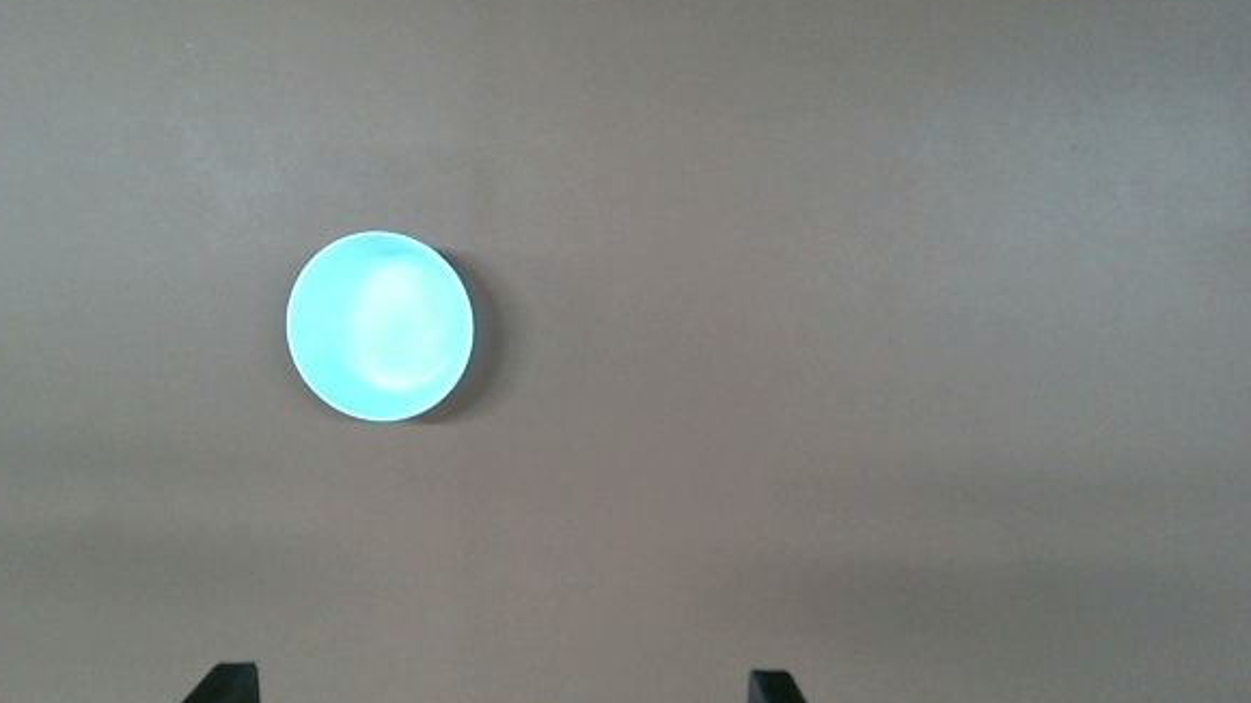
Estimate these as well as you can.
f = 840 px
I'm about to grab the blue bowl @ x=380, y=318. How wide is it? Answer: The real-world width of the blue bowl @ x=380, y=318 is close to 119 millimeters.
